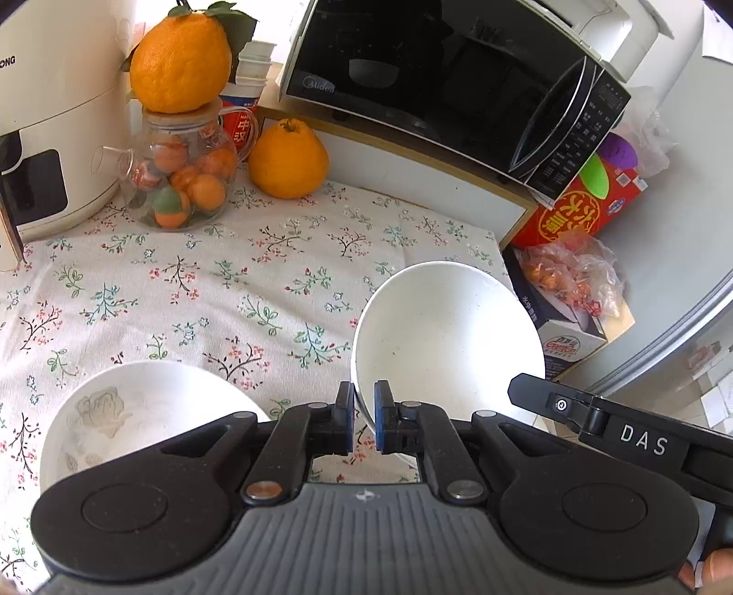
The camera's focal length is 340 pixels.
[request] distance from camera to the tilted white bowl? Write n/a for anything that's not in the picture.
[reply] approx. 7.7 inches
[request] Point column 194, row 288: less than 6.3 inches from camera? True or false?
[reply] false
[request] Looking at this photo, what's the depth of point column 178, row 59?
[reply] approx. 7.2 inches
